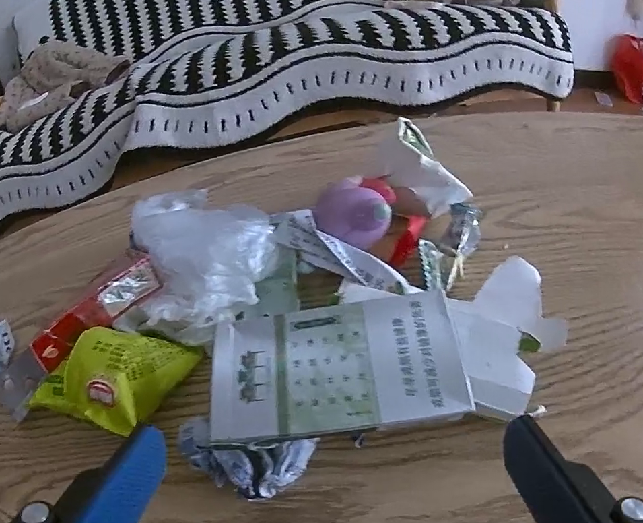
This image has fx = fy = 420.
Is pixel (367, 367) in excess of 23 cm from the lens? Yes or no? no
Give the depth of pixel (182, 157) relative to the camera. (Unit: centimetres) ~85 cm
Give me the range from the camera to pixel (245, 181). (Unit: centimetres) ~39 cm
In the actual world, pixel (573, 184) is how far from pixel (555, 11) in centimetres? ~92 cm
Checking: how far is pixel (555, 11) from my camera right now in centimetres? ~84 cm
